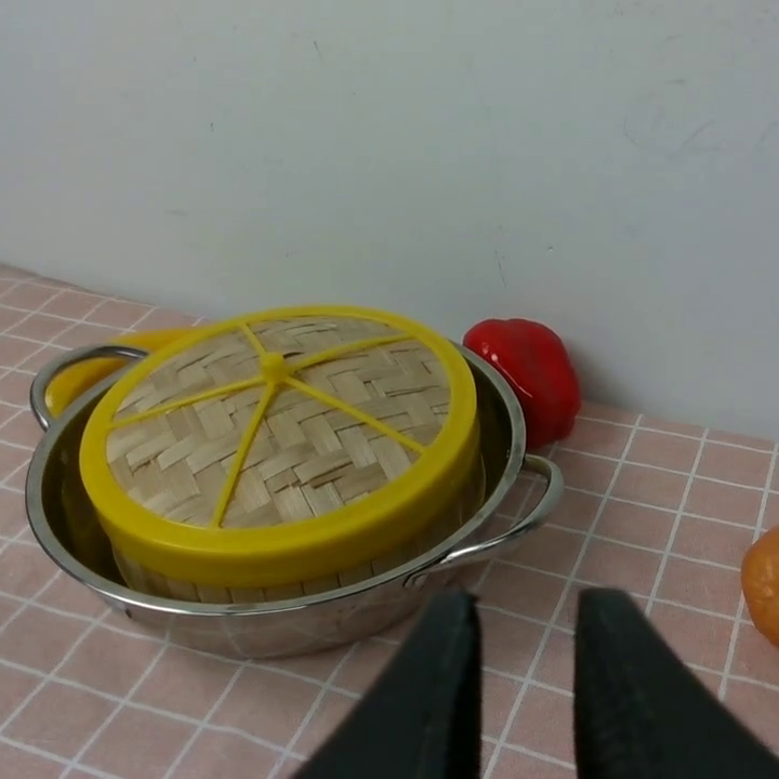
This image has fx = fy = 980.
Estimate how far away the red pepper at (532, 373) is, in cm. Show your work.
Physical size ≈ 9.2 cm
Edge pixels: (498, 319), (569, 432)
Apparent size = √((569 - 498)² + (432 - 319)²) = 133 px
Depth = focal length × physical size / apparent size = 980 × 9.2 / 133 = 67.8 cm
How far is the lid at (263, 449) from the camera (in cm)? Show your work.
Physical size ≈ 21.6 cm
Edge pixels: (83, 477), (476, 417)
Apparent size = √((476 - 83)² + (477 - 417)²) = 398 px
Depth = focal length × physical size / apparent size = 980 × 21.6 / 398 = 53.2 cm
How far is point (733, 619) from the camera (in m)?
0.55
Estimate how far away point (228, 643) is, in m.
0.51
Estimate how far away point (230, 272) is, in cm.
82.0
